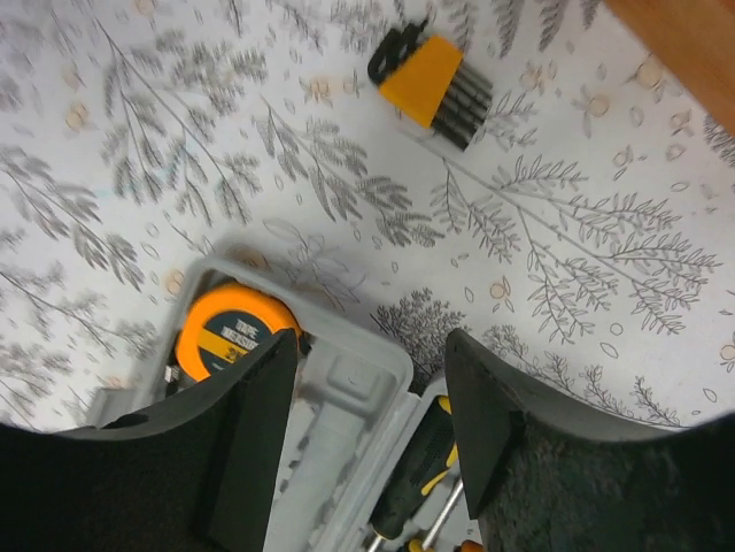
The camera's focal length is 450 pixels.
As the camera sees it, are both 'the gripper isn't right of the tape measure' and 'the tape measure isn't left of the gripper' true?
No
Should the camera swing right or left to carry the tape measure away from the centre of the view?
Right
